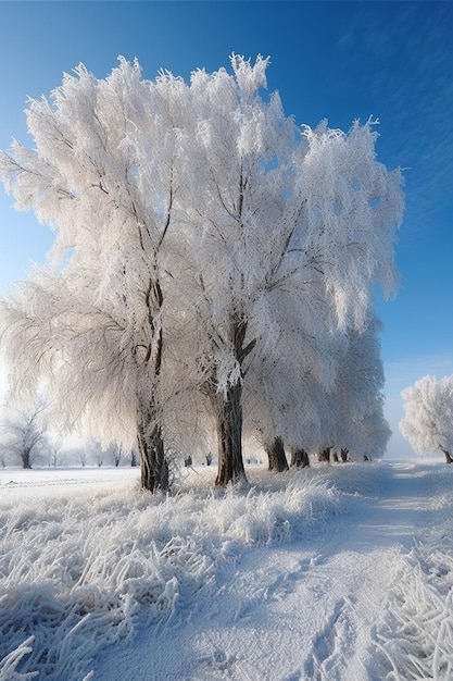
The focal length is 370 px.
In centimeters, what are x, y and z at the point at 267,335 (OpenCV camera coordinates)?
(90, -11, 802)

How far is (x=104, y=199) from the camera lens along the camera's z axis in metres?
8.52

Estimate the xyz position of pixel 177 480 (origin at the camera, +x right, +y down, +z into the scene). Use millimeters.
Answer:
(-1220, 3484, 9133)

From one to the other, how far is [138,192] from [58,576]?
786 centimetres

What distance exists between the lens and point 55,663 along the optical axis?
201cm

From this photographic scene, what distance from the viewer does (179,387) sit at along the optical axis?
9188mm

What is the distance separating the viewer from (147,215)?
28.9 feet

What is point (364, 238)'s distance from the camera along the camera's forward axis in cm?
797

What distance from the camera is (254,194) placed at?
9.05 m

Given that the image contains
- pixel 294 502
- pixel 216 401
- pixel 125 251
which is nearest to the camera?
pixel 294 502

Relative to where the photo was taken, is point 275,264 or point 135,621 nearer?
point 135,621

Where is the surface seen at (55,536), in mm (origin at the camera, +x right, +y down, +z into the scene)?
(-1973, 2269, 4234)

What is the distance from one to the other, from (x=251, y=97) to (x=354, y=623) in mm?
10770

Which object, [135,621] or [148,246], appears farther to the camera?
[148,246]

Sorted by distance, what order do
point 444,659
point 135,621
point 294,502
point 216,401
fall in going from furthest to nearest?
point 216,401 → point 294,502 → point 135,621 → point 444,659

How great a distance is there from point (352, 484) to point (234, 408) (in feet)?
13.8

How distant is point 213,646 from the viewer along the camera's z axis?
7.41 feet

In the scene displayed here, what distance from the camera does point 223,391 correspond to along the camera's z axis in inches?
358

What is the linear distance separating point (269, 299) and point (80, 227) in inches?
190

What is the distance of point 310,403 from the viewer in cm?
1270

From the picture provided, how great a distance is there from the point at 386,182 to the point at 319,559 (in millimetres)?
8086

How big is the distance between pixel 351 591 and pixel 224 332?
735cm

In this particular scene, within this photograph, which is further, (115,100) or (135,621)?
(115,100)
